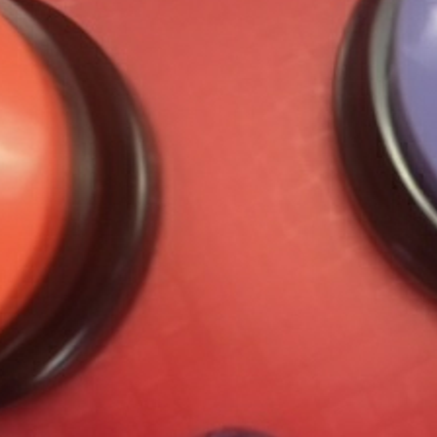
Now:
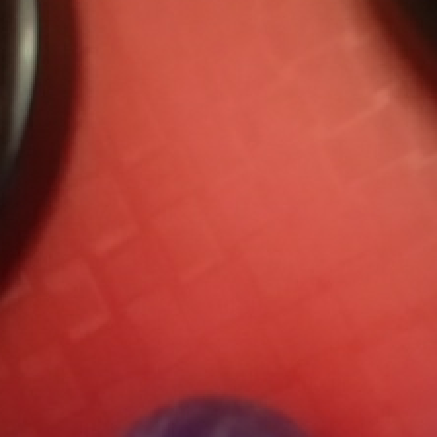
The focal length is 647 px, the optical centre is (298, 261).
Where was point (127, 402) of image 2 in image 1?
[174, 431]
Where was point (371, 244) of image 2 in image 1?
[335, 342]
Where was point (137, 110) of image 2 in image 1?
[195, 246]
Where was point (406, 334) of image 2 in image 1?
[353, 398]
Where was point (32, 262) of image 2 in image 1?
[118, 336]
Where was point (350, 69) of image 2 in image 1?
[329, 233]
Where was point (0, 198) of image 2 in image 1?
[112, 297]
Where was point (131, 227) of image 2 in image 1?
[186, 319]
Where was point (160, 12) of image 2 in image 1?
[215, 186]
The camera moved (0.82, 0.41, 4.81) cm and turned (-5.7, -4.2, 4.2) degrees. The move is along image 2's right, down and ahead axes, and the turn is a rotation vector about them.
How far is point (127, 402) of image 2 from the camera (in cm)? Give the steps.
In image 1: (174, 431)
Lens distortion: small
With the camera's turn undone = (174, 431) rotated by (5.7, 4.2, -4.2) degrees = (235, 369)
Parallax in x = 235 - 127 = 108 px
Pixels from centre = 235 - 298 = -63 px
Depth = (focal length × move right - pixels from centre × move ahead) / parallax = (647 × 0.82 - (-63) × 4.81) / 108 = (530.54 - (-303.03)) / 108 = 833.57 / 108 = 7.7 cm
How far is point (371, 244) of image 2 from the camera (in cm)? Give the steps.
In image 1: (335, 342)
Lens distortion: small
With the camera's turn undone = (335, 342) rotated by (5.7, 4.2, -4.2) degrees = (386, 273)
Parallax in y = 273 - 244 = 29 px
Pixels from centre = 273 - 261 = 12 px
Depth = (focal length × move down - pixels from centre × move ahead) / parallax = (647 × 0.41 - 12 × 4.81) / 29 = (265.27 - 57.72) / 29 = 207.55 / 29 = 7.2 cm
